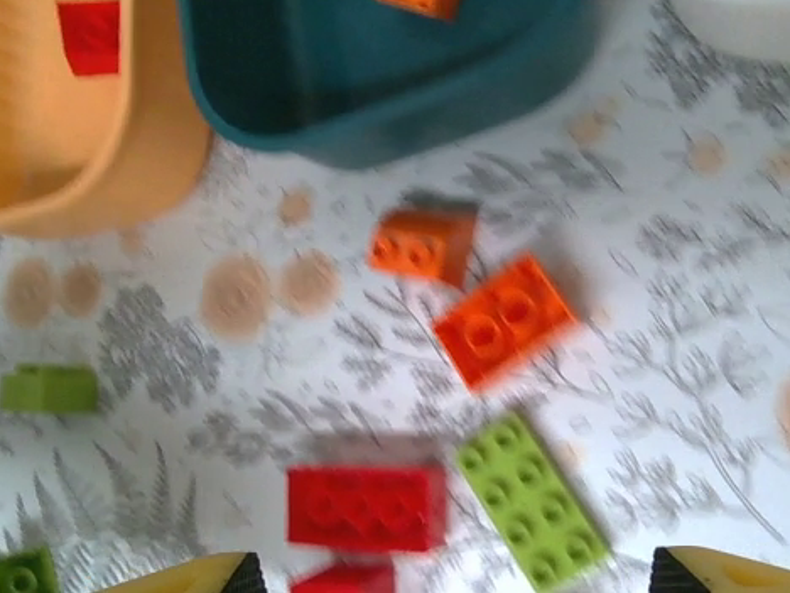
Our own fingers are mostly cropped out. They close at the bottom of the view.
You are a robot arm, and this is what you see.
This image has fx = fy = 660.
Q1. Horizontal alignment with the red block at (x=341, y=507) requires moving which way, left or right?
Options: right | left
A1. left

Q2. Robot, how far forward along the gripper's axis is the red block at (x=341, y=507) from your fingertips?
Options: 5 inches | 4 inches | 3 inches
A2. 5 inches

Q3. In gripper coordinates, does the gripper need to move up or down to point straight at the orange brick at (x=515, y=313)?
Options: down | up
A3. down

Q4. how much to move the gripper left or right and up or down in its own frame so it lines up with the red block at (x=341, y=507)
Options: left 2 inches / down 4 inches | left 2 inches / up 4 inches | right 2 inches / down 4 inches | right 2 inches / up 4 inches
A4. left 2 inches / down 4 inches

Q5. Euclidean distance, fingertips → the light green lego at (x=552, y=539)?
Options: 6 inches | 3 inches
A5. 6 inches

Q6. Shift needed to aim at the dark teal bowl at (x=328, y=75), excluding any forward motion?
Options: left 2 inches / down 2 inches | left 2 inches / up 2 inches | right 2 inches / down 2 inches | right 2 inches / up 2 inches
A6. left 2 inches / up 2 inches

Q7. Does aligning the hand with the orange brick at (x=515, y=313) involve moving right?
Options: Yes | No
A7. Yes

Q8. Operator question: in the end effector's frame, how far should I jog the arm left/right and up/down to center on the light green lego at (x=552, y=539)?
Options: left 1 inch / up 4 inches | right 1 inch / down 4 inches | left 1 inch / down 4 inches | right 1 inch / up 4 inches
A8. right 1 inch / down 4 inches

